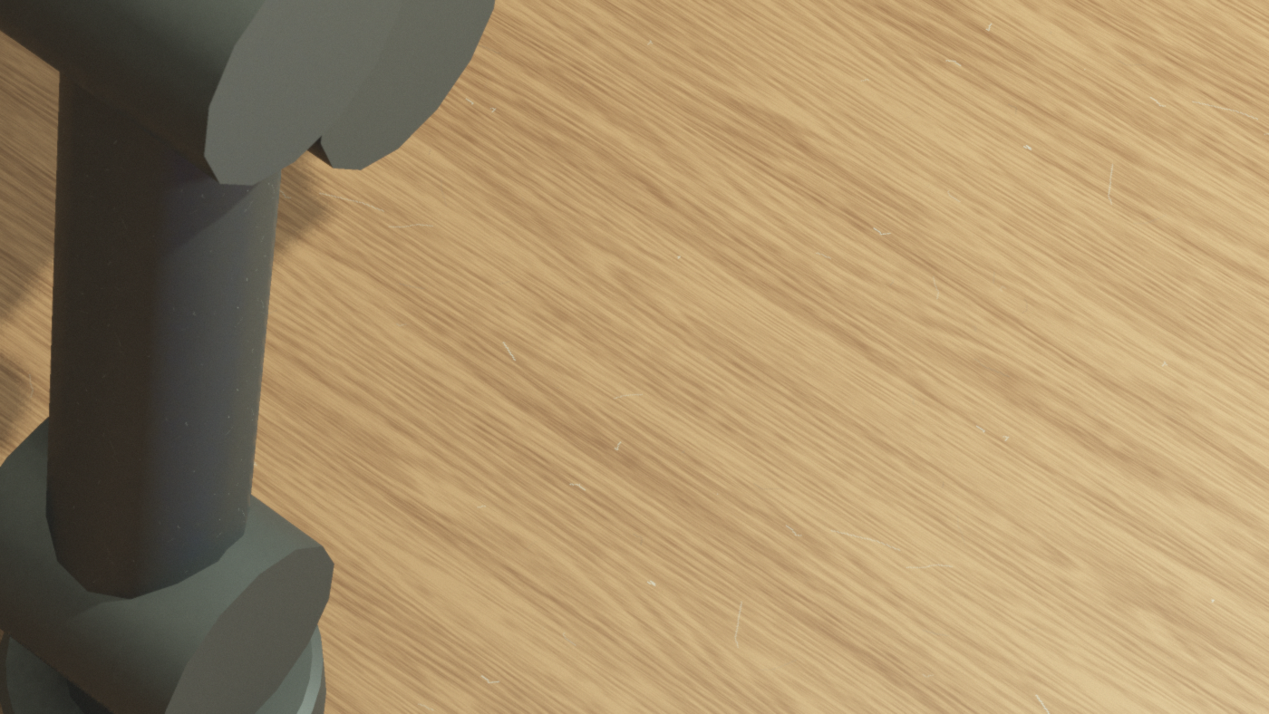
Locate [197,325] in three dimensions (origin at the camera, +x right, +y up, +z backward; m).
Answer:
(-0.147, 0.011, -1.373)

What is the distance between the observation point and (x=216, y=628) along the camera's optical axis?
1482 mm

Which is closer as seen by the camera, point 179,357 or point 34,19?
point 34,19

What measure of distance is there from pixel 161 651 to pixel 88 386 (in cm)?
12.4

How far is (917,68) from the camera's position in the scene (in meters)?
1.795

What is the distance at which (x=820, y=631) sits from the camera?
64.91 inches

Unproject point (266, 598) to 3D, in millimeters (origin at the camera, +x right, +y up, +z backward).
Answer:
(-136, -89, -1506)

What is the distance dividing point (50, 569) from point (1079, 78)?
0.543m

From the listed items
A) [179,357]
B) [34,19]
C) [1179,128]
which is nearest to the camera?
[34,19]

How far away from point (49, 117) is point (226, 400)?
39.4 cm

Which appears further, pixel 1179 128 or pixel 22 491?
pixel 1179 128

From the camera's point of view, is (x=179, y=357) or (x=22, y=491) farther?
(x=22, y=491)

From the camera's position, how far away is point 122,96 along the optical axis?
126.6 centimetres

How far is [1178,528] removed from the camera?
1676 mm

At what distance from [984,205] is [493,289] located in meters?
0.216

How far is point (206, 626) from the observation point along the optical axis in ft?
4.852

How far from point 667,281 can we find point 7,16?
506 millimetres

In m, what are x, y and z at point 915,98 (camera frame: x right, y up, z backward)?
(0.123, 0.113, -1.787)

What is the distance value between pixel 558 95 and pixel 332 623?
276 millimetres

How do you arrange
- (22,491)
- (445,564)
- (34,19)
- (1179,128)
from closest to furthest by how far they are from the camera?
(34,19), (22,491), (445,564), (1179,128)

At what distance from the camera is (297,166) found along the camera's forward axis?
176.3cm

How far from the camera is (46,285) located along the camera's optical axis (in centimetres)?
172.9

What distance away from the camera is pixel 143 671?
1489 mm
